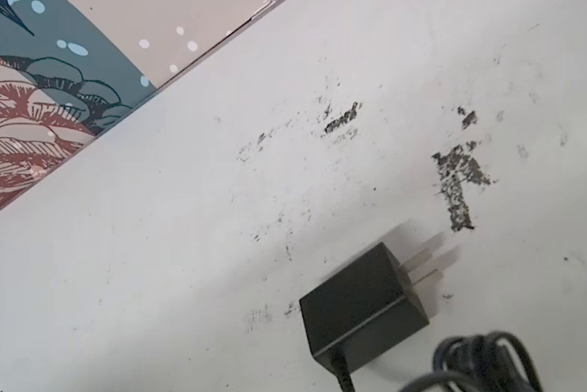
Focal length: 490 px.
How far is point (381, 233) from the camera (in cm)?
25.4
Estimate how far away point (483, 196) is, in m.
0.233
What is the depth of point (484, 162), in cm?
24.0
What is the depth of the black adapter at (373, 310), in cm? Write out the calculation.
True size ≈ 5.2 cm
Edge pixels: (313, 356), (410, 282)
Apparent size = √((410 − 313)² + (356 − 282)²) = 122 px
Depth = focal length × true size ÷ apparent size = 490 × 5.2 ÷ 122 = 20.9 cm
